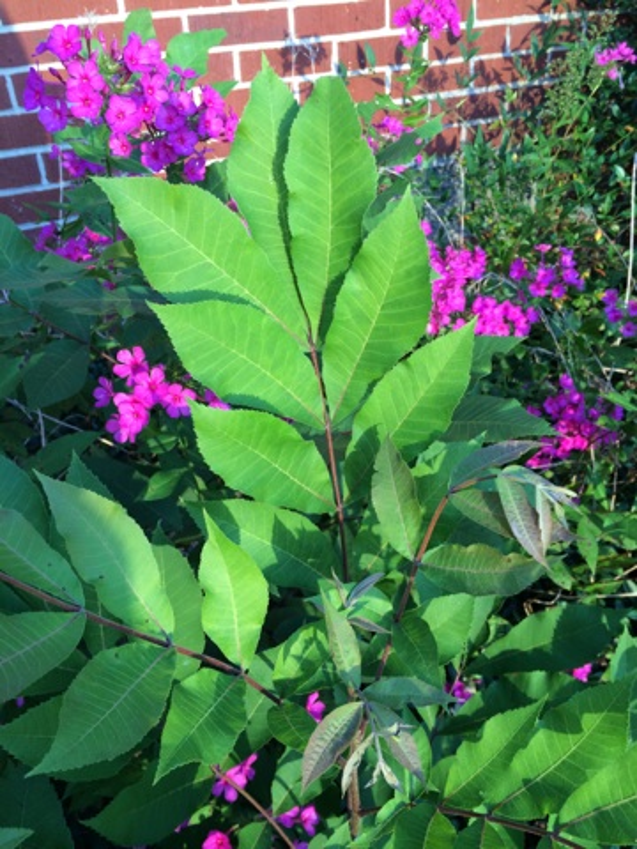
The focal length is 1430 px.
From the image, the width of the green leaf at pixel x=326, y=191 is estimated at 0.05 m.
The segment joining the brick at pixel x=245, y=25 and the green leaf at pixel x=326, y=191 has a length of 1.55 m.
The longest visible dimension of the green leaf at pixel x=326, y=191 is 0.16 m.
Judging from the image, the brick at pixel x=245, y=25 is about 0.16 m long.
